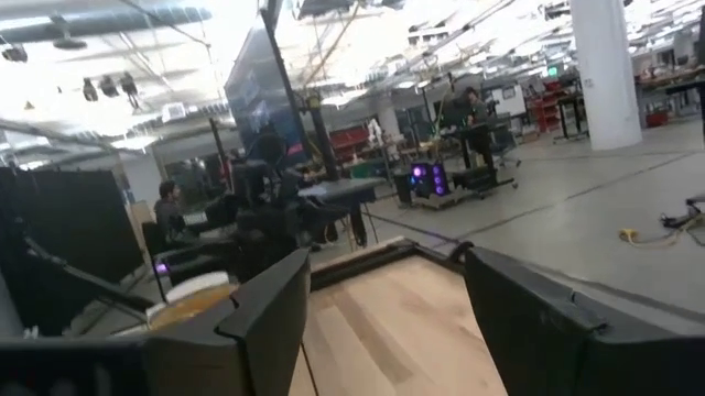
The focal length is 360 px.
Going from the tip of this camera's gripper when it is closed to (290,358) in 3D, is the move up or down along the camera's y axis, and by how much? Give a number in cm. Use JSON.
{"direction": "down", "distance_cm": 1.9}

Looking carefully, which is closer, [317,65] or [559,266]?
[559,266]

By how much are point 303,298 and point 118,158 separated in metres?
5.540

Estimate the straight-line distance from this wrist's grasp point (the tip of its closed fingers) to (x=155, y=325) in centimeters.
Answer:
40.9

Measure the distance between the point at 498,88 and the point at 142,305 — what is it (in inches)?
227.92

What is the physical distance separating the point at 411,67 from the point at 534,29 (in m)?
2.048

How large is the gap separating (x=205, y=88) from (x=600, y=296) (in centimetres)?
477.5

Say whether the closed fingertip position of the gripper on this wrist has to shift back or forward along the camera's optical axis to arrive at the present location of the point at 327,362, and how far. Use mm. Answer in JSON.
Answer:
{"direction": "forward", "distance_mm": 382}

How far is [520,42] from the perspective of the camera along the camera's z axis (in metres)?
5.485

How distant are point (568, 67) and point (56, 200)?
23.021 ft

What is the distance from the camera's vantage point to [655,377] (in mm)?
46

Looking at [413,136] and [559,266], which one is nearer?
[559,266]

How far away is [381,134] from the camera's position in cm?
537.8

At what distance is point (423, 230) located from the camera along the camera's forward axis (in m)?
3.984

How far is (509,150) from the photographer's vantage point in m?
5.552

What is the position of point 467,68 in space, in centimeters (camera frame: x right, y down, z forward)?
(175.3, -202.1, 545.7)

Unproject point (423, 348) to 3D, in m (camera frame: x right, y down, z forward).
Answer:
(0.093, 0.196, 0.471)

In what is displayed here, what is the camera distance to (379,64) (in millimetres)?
5211

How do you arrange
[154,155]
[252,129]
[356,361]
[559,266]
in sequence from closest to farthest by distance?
[356,361] → [252,129] → [559,266] → [154,155]

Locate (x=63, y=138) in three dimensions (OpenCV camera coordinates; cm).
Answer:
(-360.9, -77.6, 439.6)

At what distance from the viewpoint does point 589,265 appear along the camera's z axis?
7.916 ft

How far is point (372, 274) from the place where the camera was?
30.59 inches

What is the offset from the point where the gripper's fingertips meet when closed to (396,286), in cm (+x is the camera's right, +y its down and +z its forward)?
(7.2, 14.8, 57.8)

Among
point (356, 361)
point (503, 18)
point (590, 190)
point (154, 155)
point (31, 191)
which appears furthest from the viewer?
point (503, 18)

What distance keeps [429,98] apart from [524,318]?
5707 millimetres

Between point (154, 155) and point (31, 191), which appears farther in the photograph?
point (154, 155)

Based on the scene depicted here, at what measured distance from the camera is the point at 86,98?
14.451 feet
